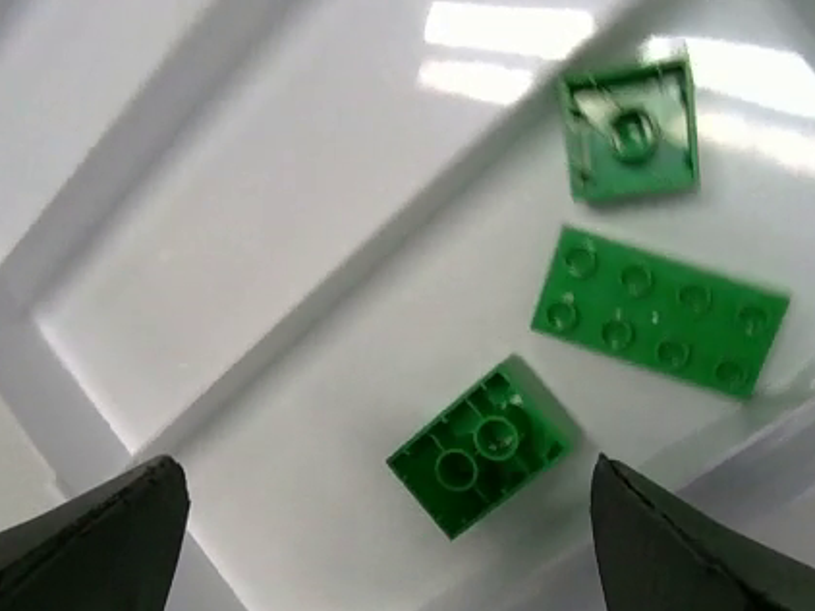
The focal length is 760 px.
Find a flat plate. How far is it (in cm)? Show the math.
Pixel: (661, 312)
Opposite edges: (548, 276), (769, 350)
Size in the image = √((769 − 548)² + (350 − 276)²) = 233 px
Real size ≈ 6.2 cm
Distance from the camera = focal length × real size ÷ size in the image = 760 × 6.2 ÷ 233 = 20.2 cm
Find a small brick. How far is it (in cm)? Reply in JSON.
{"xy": [479, 447], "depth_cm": 21.7}
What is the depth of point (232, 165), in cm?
25.1
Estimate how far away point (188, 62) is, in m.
0.247
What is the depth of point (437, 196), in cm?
23.0
